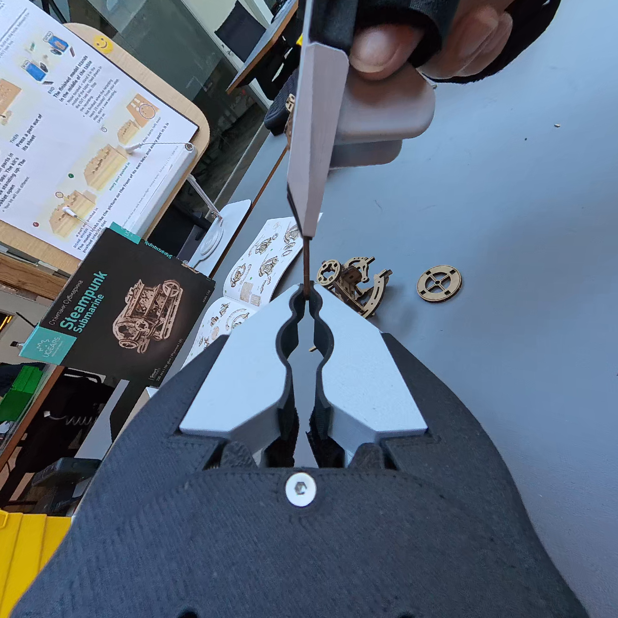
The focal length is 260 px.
Query: What depth does the camera see the spot at pixel (198, 390) at?
A) 5.7 inches B) 1.5 inches C) 3.0 inches D) 0.8 inches
Result: C
Query: how far away is the spot at pixel (57, 405) from the camera in this shot
A) 82.9 inches B) 35.9 inches C) 126.1 inches D) 54.6 inches
Result: D
Query: need distance the spot at pixel (607, 216) to the spot at pixel (109, 141)
A) 5.4 inches B) 11.0 inches C) 22.5 inches D) 46.3 inches
Result: C
Query: Determine whether the spot at pixel (109, 141) is positioned at a distance of less than 8.7 inches from the camera.
A) Yes B) No
Result: B
Query: Give an estimate of the distance between the spot at pixel (198, 390) and the spot at pixel (57, 405).
A) 16.2 inches B) 45.2 inches C) 75.5 inches D) 27.1 inches
Result: C
Query: Find the depth of the spot at pixel (245, 117).
A) 391.8 inches B) 133.4 inches C) 273.6 inches D) 191.0 inches
Result: D
Query: Camera-to-spot at pixel (607, 216) range?
A) 3.3 inches B) 5.6 inches C) 2.0 inches
Result: B
